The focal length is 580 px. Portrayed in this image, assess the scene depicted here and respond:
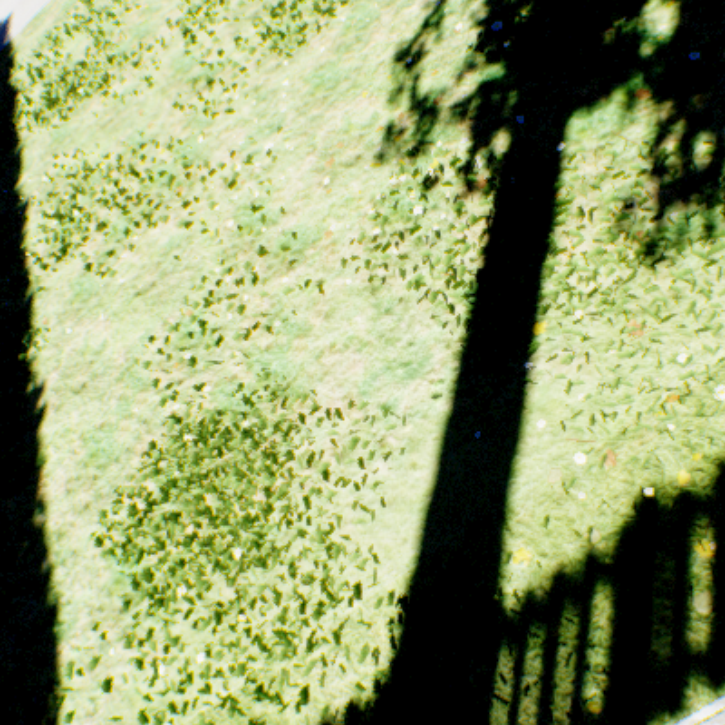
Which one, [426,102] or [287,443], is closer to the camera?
[287,443]

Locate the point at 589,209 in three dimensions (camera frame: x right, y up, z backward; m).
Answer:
(1.74, 1.16, -4.27)

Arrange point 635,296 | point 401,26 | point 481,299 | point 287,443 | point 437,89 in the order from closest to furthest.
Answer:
point 635,296 < point 481,299 < point 287,443 < point 437,89 < point 401,26

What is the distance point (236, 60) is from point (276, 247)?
369 cm

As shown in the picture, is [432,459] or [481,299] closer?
[432,459]

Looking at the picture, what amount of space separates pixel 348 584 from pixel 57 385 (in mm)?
4856

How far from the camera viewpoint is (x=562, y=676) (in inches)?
126

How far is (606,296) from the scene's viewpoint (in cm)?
399

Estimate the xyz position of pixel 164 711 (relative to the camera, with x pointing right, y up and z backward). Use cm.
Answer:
(-150, -268, -459)

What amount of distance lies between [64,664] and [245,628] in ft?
6.73

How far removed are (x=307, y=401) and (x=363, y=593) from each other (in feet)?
5.63

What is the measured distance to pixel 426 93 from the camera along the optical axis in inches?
233

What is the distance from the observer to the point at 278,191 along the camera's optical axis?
6.58 m

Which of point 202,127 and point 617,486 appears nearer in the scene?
point 617,486

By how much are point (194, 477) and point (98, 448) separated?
1.59 metres

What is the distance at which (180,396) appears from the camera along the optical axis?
19.8ft

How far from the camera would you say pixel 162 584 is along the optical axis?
5.16 metres

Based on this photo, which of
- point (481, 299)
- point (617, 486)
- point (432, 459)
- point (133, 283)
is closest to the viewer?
point (617, 486)

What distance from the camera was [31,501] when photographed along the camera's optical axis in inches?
261

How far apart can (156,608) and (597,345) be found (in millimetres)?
4147

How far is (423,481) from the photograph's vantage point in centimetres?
420

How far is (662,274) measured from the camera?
3.82m

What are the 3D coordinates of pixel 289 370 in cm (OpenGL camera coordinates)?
(-64, -8, -538)
